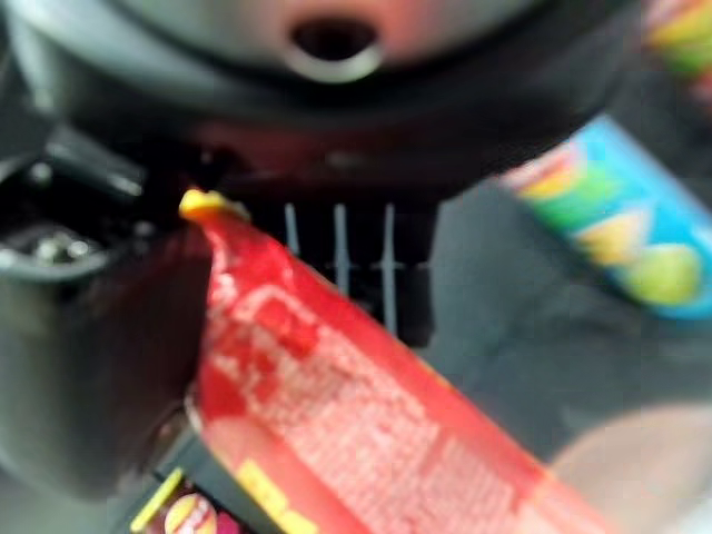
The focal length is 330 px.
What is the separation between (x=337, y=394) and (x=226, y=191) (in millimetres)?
49

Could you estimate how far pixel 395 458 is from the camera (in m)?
0.070

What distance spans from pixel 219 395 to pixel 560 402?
1.027 ft

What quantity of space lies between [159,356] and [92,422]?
0.047 ft

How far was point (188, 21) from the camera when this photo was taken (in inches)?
1.66

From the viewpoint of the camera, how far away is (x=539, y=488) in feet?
0.238

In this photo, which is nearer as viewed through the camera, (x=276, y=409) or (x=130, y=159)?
(x=130, y=159)

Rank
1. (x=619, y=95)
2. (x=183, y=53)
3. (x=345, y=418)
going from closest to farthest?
(x=183, y=53) < (x=345, y=418) < (x=619, y=95)

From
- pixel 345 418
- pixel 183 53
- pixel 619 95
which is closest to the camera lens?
pixel 183 53

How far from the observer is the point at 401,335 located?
11.2 cm

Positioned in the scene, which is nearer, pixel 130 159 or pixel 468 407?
pixel 130 159

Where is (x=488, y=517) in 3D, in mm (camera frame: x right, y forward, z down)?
(27, 67, 48)

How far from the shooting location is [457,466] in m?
0.071

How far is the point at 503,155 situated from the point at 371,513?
0.074m

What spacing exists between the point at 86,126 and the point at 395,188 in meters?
0.053

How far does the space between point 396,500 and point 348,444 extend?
0.046 feet

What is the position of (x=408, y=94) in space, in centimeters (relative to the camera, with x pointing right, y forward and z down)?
(0.8, 5.0, -2.8)

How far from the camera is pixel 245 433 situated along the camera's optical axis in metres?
0.073

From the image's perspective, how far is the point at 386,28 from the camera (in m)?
0.043

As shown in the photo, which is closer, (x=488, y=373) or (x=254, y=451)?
(x=254, y=451)

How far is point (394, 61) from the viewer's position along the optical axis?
1.83 inches

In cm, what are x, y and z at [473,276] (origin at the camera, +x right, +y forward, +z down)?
(13.0, 36.8, -0.2)

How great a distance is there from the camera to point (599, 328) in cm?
30.7
